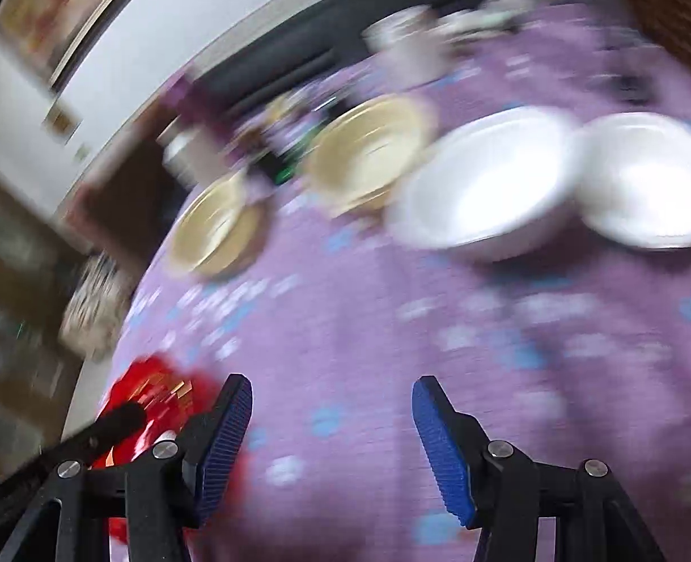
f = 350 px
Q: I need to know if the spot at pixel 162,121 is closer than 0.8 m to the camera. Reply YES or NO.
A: NO.
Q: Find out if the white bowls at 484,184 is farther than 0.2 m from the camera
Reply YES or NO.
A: YES.
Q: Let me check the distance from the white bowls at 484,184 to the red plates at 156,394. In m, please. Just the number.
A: 0.374
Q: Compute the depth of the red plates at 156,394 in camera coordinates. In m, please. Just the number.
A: 0.306
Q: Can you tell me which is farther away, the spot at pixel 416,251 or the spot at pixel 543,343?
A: spot at pixel 416,251
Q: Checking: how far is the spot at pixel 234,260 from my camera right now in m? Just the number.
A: 0.429
